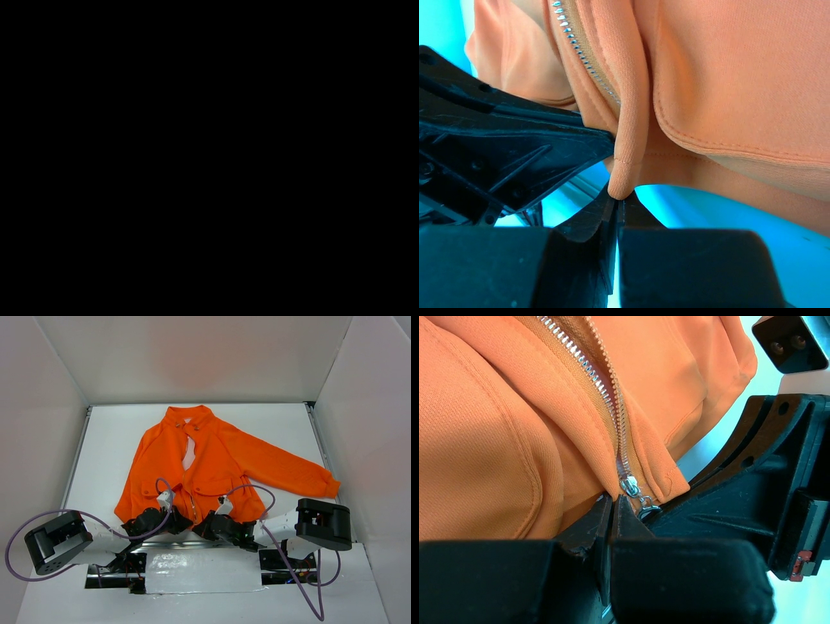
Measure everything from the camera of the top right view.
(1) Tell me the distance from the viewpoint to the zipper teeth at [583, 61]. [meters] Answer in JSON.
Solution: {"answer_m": 0.114}
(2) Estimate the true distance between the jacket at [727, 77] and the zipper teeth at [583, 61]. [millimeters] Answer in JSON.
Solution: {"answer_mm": 63}
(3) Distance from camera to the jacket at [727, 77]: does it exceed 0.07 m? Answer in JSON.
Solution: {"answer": true}
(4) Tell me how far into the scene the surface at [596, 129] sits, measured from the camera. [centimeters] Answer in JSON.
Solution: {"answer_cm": 13.7}
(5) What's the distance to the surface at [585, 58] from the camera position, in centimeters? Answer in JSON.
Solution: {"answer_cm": 11.2}
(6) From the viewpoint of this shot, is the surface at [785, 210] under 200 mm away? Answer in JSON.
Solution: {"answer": true}
